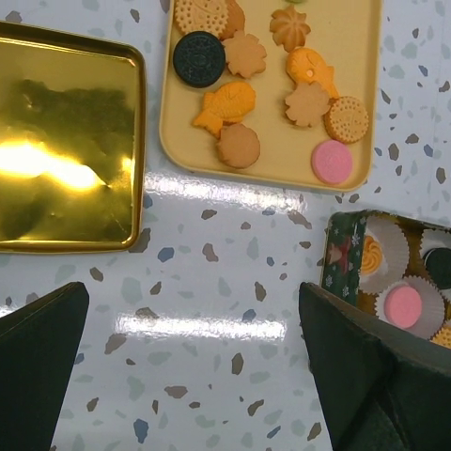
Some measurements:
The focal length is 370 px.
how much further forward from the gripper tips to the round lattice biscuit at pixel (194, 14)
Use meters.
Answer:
0.272 m.
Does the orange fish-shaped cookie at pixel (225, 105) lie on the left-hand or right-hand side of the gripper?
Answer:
Right.
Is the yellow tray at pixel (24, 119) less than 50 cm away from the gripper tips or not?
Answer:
Yes.
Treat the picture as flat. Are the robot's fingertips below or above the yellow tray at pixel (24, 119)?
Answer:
Below.
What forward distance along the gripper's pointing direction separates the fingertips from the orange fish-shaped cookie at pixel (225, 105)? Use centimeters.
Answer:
21.7 cm.
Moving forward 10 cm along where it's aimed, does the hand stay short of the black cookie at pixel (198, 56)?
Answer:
Yes.
